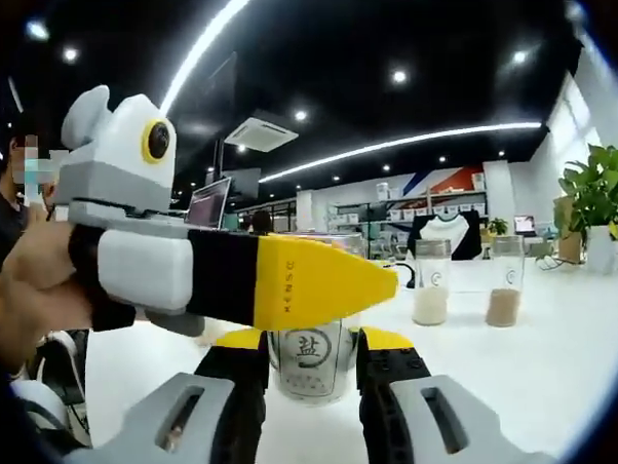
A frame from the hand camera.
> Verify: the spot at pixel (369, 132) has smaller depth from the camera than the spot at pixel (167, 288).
nope
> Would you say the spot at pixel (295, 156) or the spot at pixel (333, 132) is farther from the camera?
The spot at pixel (295, 156) is farther.
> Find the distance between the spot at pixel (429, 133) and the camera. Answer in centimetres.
Close to 303 centimeters.
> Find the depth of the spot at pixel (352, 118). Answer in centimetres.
The camera is 319 centimeters from the spot at pixel (352, 118).
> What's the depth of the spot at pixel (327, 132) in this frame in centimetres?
Maybe 366 centimeters.
